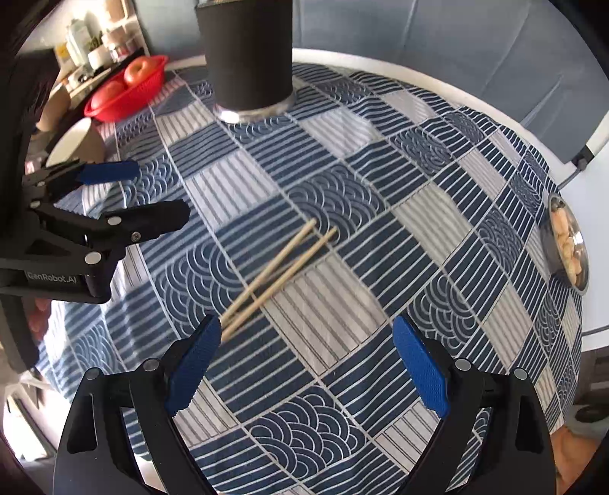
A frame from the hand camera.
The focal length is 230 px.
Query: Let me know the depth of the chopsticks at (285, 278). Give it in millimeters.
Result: 184 millimeters.
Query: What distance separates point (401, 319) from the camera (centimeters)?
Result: 10.5 centimeters.
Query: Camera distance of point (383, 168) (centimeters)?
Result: 23.0 centimeters.
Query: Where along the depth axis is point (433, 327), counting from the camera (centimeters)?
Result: 17.4 centimeters.
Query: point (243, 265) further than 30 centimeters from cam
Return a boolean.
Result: False
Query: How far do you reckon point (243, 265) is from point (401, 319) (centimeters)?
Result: 13.1 centimeters.
